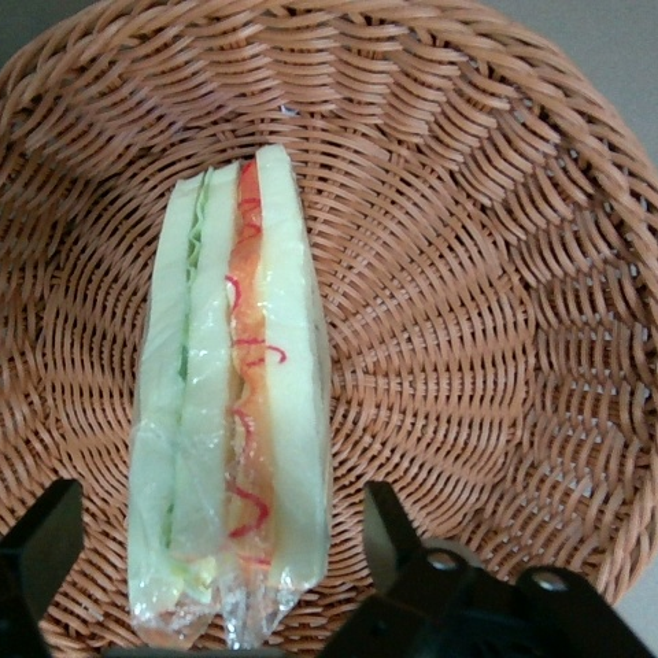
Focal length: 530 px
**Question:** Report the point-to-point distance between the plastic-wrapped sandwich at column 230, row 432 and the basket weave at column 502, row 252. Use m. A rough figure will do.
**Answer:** Straight line: 0.14 metres.

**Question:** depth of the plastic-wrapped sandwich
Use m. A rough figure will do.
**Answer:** About 0.13 metres from the camera.

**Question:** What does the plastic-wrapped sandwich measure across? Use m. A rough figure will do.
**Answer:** Around 0.05 metres, I'd say.

